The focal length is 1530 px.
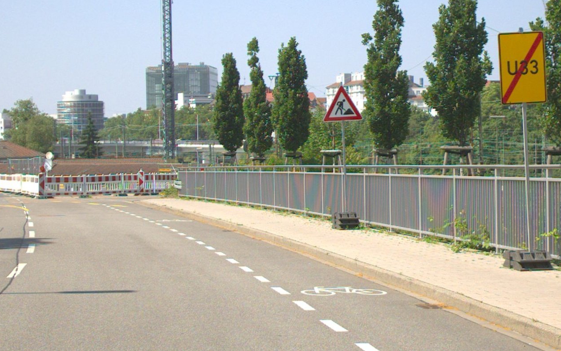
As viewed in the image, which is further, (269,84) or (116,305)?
(269,84)

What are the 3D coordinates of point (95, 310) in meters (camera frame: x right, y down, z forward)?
(-1.90, 1.37, 15.70)

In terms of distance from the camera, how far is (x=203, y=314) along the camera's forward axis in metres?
15.3

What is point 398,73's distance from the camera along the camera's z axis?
37.6 m

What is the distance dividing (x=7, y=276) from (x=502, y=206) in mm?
7366

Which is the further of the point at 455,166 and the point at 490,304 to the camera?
the point at 455,166

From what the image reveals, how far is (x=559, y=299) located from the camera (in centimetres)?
1527

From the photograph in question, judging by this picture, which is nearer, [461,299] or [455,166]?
[461,299]

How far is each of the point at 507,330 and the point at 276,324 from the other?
2.17m

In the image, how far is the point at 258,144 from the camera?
6613cm

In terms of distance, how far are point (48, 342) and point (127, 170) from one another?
61493mm

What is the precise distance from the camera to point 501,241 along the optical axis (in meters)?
22.7

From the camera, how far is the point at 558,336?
12734 mm

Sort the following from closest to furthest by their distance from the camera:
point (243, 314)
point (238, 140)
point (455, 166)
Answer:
point (243, 314) < point (455, 166) < point (238, 140)

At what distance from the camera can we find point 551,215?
1999cm

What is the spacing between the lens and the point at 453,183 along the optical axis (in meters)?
25.8

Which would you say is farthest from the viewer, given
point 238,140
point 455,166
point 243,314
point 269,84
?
point 238,140

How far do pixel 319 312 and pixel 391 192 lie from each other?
50.4 feet

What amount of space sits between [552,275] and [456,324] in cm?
420

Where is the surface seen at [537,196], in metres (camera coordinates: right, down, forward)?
(3.57, 0.28, 21.09)

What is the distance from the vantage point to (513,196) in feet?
72.7

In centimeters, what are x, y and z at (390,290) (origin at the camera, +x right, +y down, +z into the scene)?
(132, 136, 1820)

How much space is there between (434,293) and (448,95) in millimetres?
13698
